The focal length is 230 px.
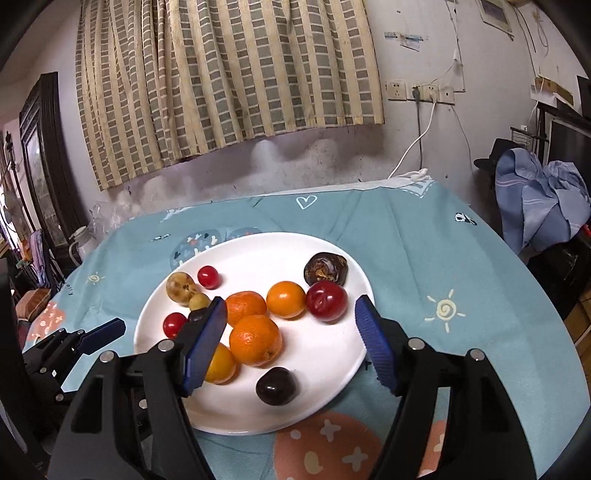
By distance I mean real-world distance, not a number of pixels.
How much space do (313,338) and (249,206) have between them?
331mm

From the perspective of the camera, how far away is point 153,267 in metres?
0.344

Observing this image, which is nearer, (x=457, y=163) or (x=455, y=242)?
(x=455, y=242)

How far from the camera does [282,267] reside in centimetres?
28.5

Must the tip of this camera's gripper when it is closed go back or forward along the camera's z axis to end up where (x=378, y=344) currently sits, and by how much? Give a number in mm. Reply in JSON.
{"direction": "back", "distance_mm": 47}

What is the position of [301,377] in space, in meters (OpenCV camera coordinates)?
(0.007, 0.114, 0.165)

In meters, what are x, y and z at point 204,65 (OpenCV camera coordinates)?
(-0.323, -0.639, 0.594)

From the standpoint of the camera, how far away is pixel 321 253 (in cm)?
24.6

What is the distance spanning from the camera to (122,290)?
0.305m

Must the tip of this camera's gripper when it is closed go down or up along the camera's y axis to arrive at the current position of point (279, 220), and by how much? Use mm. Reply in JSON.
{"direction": "up", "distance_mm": 74}

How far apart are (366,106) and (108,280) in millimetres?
895

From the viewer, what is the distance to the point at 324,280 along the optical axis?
227mm

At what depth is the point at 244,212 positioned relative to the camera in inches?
17.52

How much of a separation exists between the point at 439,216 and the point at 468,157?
2.821 ft

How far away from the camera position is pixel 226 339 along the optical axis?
0.213 meters

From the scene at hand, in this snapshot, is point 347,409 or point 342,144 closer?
point 347,409

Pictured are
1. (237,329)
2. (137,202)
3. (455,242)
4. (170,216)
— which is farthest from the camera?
(137,202)

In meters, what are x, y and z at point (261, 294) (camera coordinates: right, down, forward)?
(-0.036, 0.062, 0.260)

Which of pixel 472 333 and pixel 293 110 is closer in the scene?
pixel 472 333

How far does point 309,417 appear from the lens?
0.451 ft

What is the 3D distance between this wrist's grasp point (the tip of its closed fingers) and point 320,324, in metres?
0.094

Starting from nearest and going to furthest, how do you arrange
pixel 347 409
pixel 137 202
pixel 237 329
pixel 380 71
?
pixel 347 409 < pixel 237 329 < pixel 380 71 < pixel 137 202

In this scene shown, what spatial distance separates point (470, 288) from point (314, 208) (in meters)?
0.301

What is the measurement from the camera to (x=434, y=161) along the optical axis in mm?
838

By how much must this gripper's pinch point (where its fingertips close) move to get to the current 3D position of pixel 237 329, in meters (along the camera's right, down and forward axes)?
(-0.047, 0.037, 0.045)

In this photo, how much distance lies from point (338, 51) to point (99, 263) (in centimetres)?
97.0

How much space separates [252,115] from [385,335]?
92.5 cm
